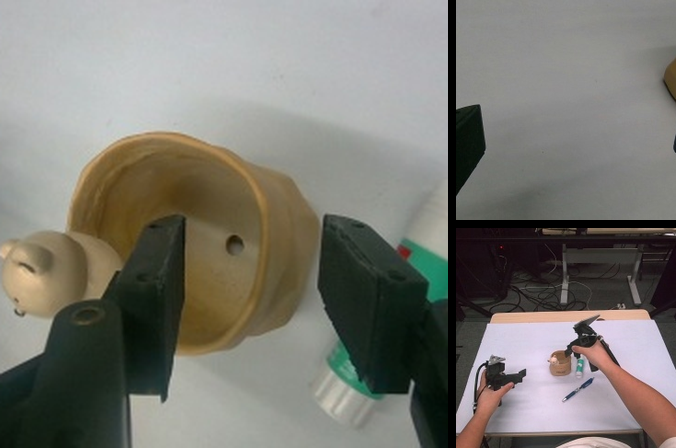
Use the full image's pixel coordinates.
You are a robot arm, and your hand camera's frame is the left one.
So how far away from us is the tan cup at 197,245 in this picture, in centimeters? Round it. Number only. 20
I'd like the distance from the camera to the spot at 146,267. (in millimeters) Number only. 81
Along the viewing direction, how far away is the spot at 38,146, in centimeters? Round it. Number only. 27
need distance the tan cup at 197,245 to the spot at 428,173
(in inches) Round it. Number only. 4
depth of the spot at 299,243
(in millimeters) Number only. 145
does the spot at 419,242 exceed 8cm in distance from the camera yes
